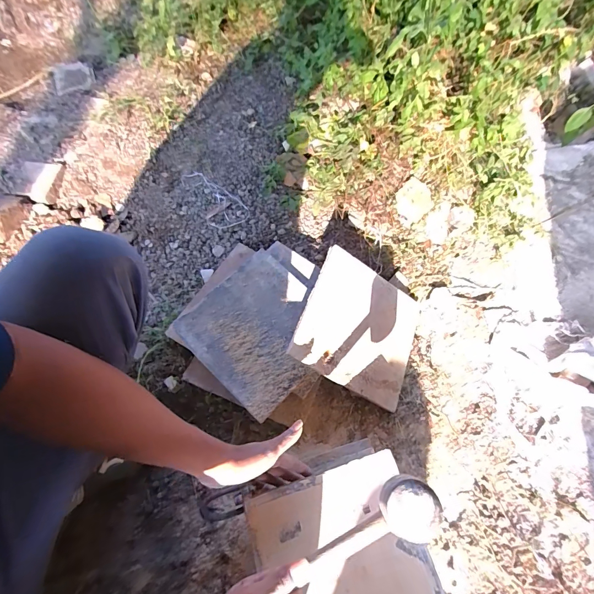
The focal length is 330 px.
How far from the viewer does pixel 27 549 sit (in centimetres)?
33.9

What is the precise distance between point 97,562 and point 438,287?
0.81 m

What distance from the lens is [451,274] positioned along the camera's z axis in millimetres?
773

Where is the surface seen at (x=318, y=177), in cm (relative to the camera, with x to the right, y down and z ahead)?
(5.4, -29.9, 82.9)

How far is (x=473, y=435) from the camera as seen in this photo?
642mm

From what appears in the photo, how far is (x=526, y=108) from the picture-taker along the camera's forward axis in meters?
0.93

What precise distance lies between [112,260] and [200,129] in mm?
646

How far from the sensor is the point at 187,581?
0.54 m

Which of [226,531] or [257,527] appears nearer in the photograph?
[257,527]

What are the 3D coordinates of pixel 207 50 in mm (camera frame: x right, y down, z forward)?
(-251, -691, 933)

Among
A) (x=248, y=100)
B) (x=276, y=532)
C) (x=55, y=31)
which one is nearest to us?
(x=276, y=532)

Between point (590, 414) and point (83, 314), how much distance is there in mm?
905

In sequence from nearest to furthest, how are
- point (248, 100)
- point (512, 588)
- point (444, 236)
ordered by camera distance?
point (512, 588) < point (444, 236) < point (248, 100)

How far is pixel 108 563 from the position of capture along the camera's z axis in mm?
530

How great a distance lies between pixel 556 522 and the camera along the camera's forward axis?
22.92 inches

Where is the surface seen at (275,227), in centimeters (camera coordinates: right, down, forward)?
(-5.3, -16.9, 80.4)

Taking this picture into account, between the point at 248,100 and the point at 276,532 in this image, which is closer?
the point at 276,532

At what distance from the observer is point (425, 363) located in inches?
27.48

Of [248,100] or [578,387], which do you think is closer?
[578,387]

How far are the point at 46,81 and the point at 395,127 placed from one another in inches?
38.38

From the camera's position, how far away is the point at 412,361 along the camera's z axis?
0.70m

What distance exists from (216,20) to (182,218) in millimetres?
594

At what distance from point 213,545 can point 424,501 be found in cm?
40.3
